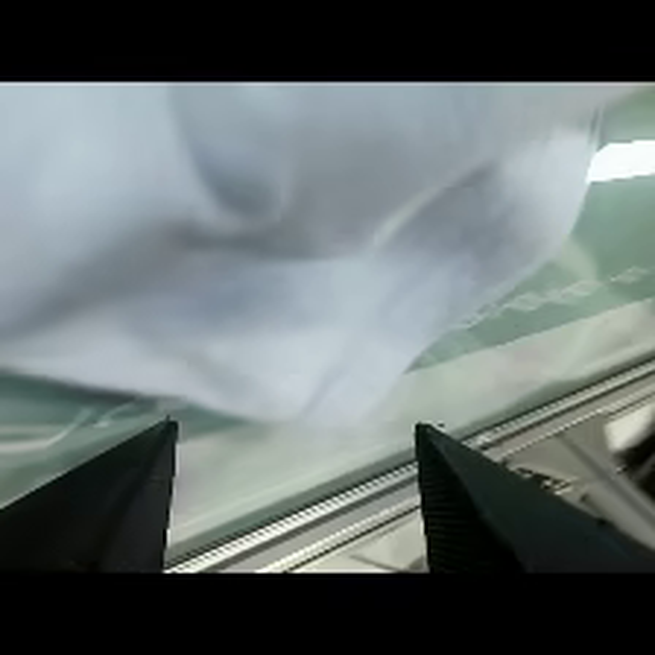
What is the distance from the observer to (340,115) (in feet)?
0.509

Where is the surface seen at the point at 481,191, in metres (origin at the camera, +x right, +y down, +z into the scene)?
(0.051, -0.043, 0.205)

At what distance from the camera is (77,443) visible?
0.568 ft

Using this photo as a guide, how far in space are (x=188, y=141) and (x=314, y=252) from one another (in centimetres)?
5.2

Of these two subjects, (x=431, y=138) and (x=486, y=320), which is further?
(x=486, y=320)

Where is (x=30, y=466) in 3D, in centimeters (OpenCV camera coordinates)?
(-6.6, 3.1, 16.9)

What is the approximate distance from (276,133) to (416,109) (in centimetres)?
4.0

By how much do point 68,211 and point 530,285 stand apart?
0.186 m

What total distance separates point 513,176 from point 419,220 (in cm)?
3.6

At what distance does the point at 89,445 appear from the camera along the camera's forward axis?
0.176 metres

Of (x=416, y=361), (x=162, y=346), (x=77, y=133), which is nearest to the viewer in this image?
(x=77, y=133)

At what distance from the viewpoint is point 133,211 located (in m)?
0.139

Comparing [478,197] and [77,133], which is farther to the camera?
[478,197]

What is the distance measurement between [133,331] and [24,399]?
0.090 feet

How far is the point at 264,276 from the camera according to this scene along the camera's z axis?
0.174 metres

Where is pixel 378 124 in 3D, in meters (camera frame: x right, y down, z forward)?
(0.017, -0.050, 0.164)

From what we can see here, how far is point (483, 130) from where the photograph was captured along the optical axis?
0.614 feet

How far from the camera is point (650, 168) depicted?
0.850 feet

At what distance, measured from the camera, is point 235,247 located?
162 millimetres

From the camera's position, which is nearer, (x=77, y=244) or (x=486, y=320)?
(x=77, y=244)

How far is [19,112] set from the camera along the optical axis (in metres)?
0.114

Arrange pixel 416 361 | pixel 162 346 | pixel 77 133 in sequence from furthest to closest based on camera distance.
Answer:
pixel 416 361 > pixel 162 346 > pixel 77 133
